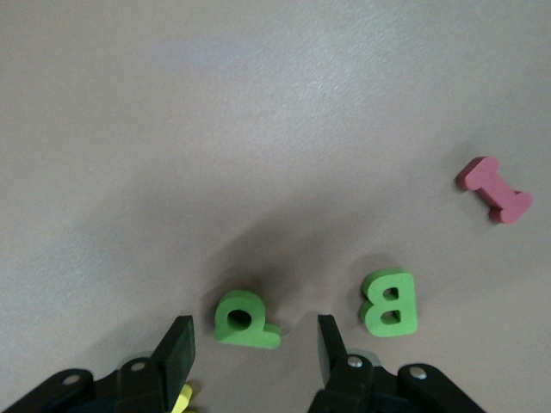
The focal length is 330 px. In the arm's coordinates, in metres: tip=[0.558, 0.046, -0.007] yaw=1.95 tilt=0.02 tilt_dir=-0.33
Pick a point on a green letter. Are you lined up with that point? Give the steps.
Green letter: at (244, 318)
Going straight down, the gripper lands at: (255, 329)
Offset right in the picture ≈ -0.005 m
Offset up in the picture ≈ 0.005 m
Picture right, in the arm's axes = (cos(yaw), sin(yaw)) = (cos(1.95), sin(1.95)) = (-0.370, 0.929)
Picture up, in the arm's axes = (-sin(yaw), cos(yaw)) = (-0.929, -0.370)
Move = offset right × picture right + offset up × picture up = -0.005 × (-0.370, 0.929) + 0.005 × (-0.929, -0.370) = (-0.003, -0.006) m
Target = tip + move = (0.558, 0.046) + (-0.003, -0.006) = (0.555, 0.040) m
Distance to move = √((-0.003)² + (-0.006)²) = 0.007 m
Lined up (within 0.02 m)? 0.007 < 0.02, so yes
